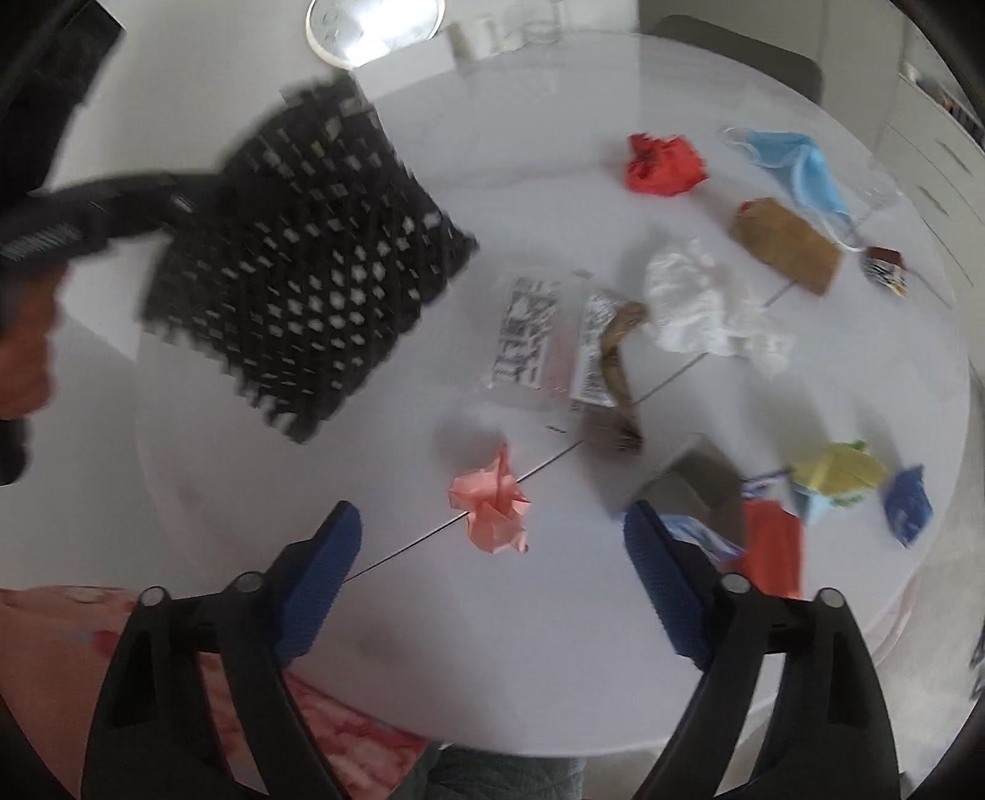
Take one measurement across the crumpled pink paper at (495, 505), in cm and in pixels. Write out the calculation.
Real span ≈ 3.1 cm
Opposite edges: (467, 517), (523, 494)
Span in the image = sqrt((523 - 467)^2 + (517 - 494)^2) = 61 px
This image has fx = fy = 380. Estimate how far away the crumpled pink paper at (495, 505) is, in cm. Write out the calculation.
Depth = focal length * real span / span in the image = 380 * 3.1 / 61 = 19.3 cm
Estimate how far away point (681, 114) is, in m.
0.330
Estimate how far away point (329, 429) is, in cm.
24.1
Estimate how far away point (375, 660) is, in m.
0.178
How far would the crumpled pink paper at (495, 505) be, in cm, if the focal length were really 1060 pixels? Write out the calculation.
Depth = focal length * real span / span in the image = 1060 * 3.1 / 61 = 53.9 cm
